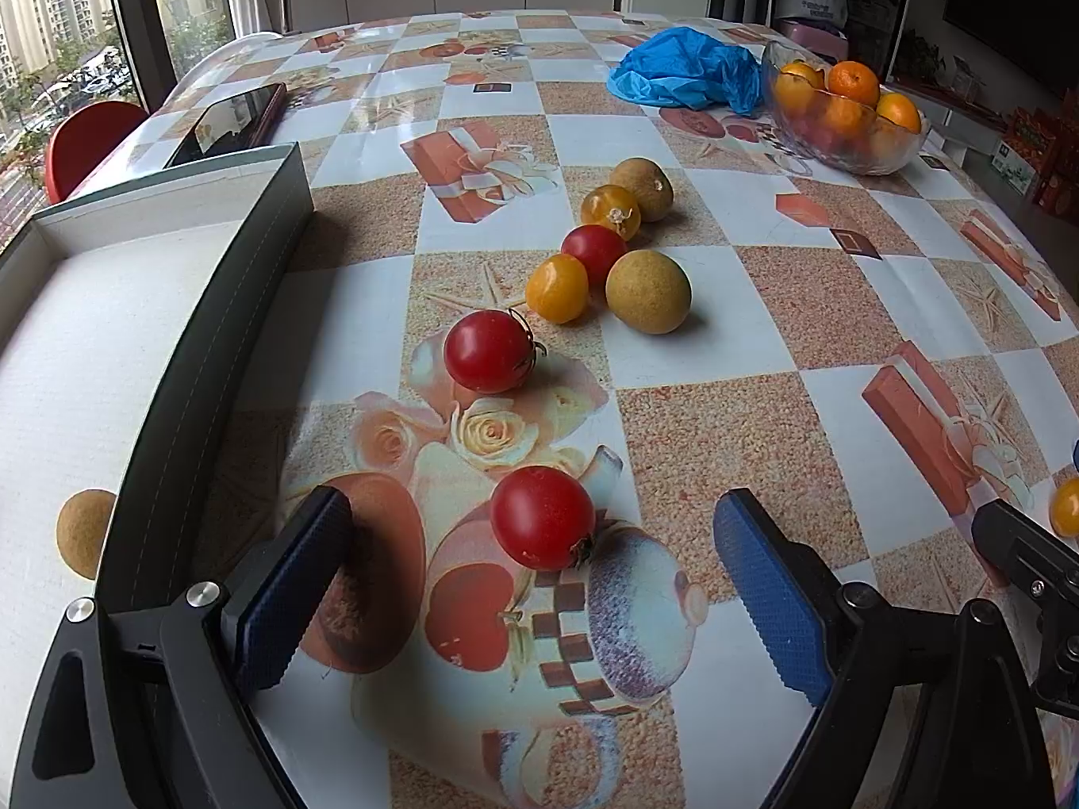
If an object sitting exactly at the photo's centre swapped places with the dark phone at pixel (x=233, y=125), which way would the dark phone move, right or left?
right

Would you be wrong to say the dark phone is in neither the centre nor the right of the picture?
no

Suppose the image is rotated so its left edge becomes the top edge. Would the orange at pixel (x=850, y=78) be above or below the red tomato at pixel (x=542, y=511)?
below

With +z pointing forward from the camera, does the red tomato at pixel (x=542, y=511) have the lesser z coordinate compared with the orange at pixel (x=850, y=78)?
yes

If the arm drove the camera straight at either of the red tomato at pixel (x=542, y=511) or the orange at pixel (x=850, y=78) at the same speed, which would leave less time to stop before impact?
the red tomato

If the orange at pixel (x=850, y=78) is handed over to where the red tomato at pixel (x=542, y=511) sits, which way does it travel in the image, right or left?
left

